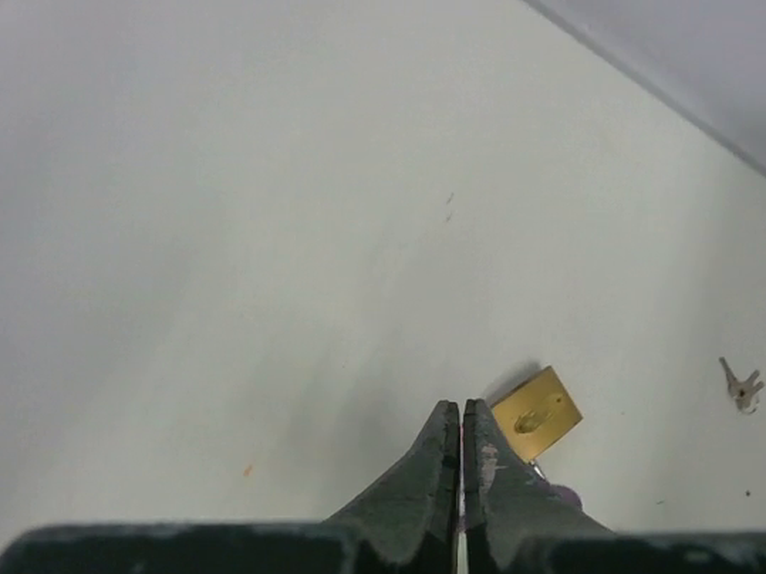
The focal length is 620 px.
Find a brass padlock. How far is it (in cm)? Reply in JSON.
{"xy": [537, 415], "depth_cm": 47.1}
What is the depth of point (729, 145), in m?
0.683
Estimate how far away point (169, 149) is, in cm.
42.1
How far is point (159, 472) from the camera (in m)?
0.373
